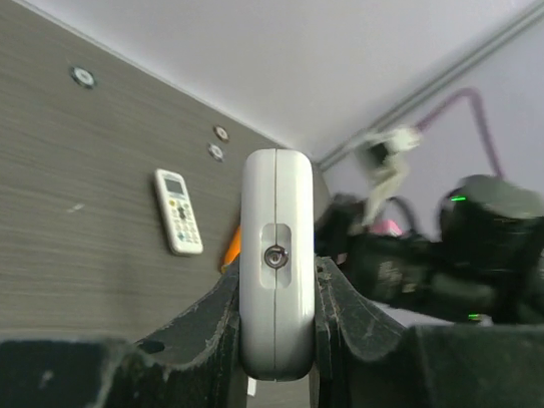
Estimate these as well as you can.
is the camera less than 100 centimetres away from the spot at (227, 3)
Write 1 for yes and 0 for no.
1
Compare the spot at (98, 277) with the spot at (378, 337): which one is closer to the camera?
the spot at (378, 337)
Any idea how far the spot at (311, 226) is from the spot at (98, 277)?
44.5 centimetres
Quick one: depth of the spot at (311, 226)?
9.9 centimetres
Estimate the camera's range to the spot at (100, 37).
73.0 centimetres
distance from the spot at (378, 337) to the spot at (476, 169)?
96.0 centimetres
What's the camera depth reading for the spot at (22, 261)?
43.5 centimetres
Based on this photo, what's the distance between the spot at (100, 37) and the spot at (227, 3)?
22.0 centimetres
